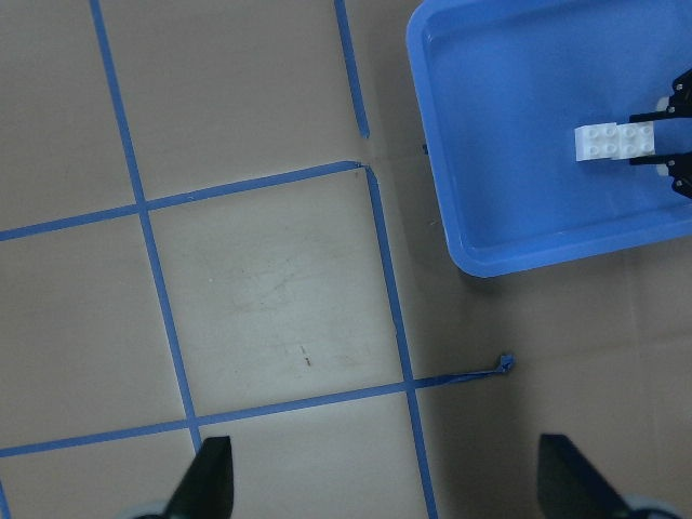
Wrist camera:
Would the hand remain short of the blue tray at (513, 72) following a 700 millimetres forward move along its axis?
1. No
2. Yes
1.
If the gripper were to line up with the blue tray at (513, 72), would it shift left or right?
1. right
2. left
1.
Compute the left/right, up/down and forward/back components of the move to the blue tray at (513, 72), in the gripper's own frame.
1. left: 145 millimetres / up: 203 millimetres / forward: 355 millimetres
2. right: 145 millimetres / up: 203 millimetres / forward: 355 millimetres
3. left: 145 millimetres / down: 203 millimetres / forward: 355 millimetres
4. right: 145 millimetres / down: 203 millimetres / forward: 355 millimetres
2.
